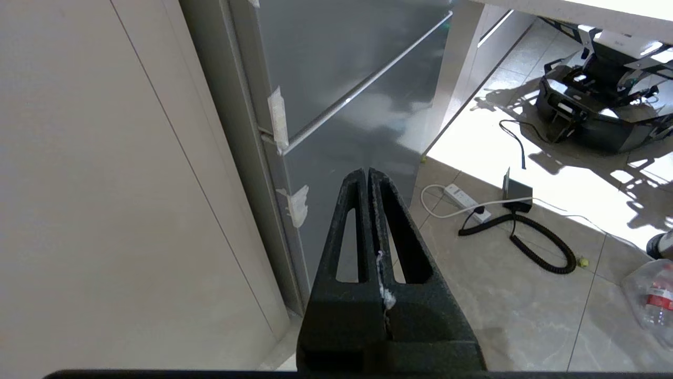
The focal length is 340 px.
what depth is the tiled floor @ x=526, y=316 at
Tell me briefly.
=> Somewhere near 109.1 cm.
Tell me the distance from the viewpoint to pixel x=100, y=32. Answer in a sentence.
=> It's about 28.9 cm away.
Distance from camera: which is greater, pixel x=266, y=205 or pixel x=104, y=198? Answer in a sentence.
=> Pixel x=266, y=205 is deeper.
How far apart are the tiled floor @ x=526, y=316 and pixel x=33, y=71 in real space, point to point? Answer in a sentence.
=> It comes to 126.7 cm.
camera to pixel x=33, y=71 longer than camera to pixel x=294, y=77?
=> No
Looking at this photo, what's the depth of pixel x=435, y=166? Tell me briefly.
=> 153.1 cm.
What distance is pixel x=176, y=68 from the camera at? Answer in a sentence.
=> The depth is 37.0 cm.
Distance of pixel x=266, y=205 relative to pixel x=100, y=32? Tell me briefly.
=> approx 34.6 cm
